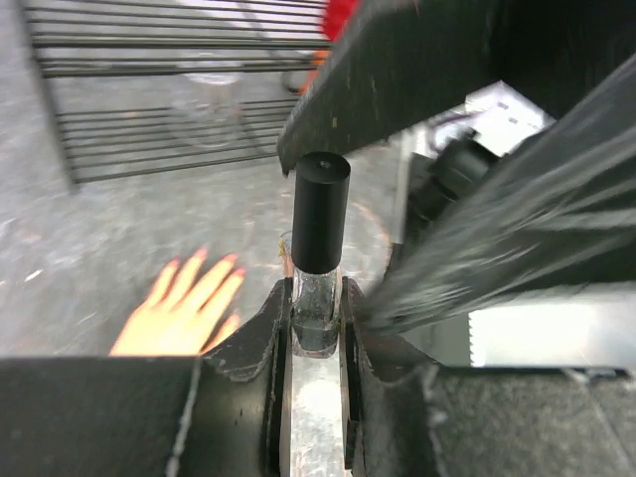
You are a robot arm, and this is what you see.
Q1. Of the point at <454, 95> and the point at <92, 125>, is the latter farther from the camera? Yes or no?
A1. Yes

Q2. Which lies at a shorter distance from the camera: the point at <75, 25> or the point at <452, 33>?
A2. The point at <452, 33>

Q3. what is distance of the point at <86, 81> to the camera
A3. About 491 mm

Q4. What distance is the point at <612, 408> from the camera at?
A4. About 33 mm

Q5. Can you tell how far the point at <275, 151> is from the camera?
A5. About 527 mm

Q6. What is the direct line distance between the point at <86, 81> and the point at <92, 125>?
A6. About 75 mm

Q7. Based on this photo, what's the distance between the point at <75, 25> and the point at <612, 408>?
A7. About 698 mm

